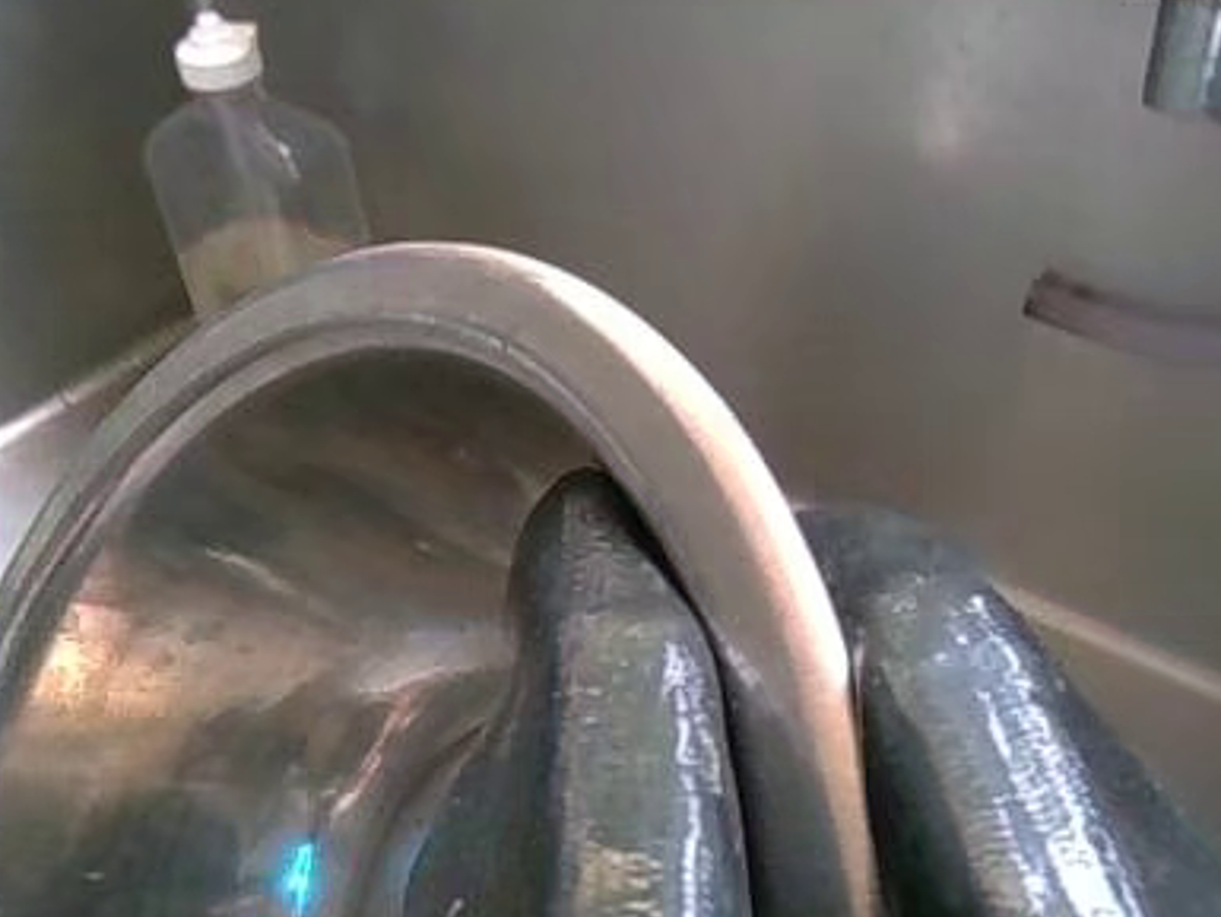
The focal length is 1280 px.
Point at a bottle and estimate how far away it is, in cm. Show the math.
Location: (255, 185)
Opposite edges: (150, 183), (327, 122)
Span in pixels = sqrt((327 - 150)^2 + (183 - 122)^2) = 187 px
Real span ≈ 6.7 cm
Distance = focal length * real span / span in pixels = 1280 * 6.7 / 187 = 45.9 cm
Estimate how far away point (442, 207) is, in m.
0.528
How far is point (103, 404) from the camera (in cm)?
55.2
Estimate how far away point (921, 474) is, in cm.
45.0
